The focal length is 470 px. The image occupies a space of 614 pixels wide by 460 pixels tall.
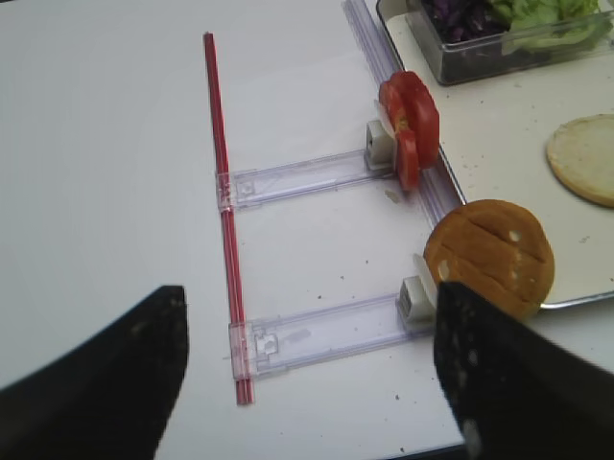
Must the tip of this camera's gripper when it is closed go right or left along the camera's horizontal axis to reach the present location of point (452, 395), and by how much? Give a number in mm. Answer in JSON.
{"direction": "right", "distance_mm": 32}

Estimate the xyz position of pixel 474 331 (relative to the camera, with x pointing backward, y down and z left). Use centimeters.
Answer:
(-9.6, 2.5, -3.4)

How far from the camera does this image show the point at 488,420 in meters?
0.091

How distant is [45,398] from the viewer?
6.9 cm

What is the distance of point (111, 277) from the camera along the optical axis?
374 millimetres

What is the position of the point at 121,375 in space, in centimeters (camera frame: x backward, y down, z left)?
(-8.3, 2.9, 3.3)

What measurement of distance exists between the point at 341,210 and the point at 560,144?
189 mm

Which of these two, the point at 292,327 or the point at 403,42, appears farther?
the point at 403,42

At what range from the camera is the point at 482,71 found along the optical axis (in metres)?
0.442

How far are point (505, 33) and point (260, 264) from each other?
0.988 ft

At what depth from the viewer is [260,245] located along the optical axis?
1.235ft

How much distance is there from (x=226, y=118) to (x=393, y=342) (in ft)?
0.862

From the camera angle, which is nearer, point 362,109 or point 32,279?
point 32,279

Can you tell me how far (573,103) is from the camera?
0.421 metres

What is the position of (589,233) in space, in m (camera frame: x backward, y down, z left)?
(-0.352, 0.019, -0.209)

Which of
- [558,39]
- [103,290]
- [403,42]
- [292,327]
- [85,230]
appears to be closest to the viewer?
[292,327]

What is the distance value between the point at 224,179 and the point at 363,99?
15.5 cm

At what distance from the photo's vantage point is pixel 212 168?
0.425 meters

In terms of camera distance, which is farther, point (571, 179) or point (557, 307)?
point (571, 179)

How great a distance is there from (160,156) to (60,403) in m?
0.393

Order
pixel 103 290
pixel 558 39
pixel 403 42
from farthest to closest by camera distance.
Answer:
1. pixel 403 42
2. pixel 558 39
3. pixel 103 290

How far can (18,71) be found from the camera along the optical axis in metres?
0.528

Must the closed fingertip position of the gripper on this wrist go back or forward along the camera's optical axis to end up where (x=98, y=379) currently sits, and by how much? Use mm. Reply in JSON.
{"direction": "back", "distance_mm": 46}

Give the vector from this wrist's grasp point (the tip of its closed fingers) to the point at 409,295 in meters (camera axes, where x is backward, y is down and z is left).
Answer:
(-0.178, 0.028, -0.063)

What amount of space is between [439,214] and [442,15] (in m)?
0.219

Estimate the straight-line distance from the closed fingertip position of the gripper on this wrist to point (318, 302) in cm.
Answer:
22.9

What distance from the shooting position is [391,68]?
47.3 cm
